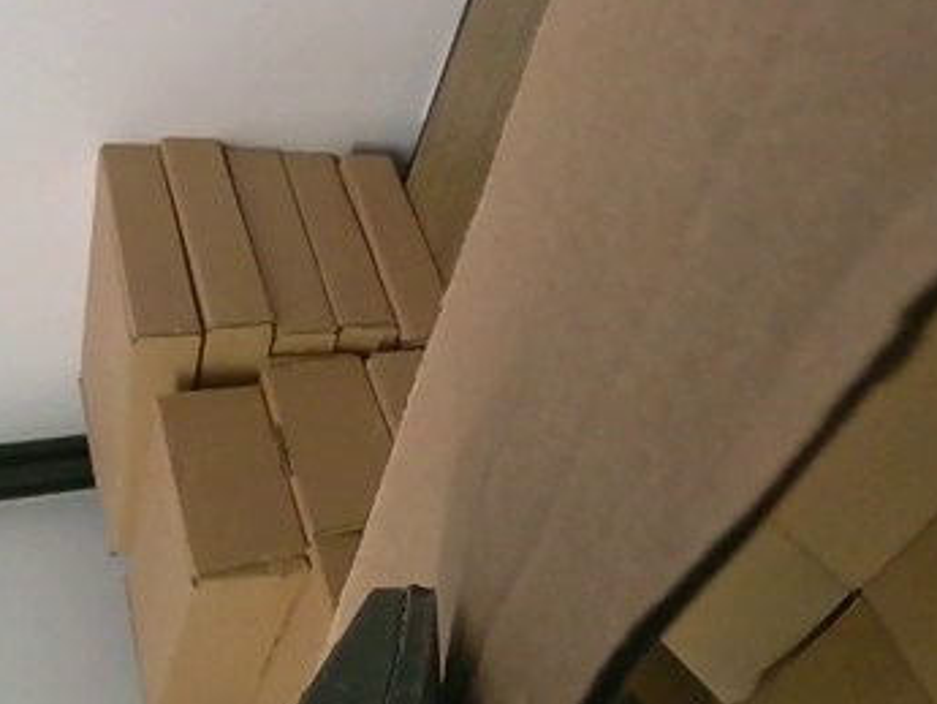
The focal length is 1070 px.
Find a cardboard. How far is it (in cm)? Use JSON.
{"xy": [139, 316], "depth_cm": 49.4}
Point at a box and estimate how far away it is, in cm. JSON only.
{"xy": [218, 553], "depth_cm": 45.0}
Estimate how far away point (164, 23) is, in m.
0.519
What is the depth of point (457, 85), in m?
0.549
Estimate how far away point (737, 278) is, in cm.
7.1
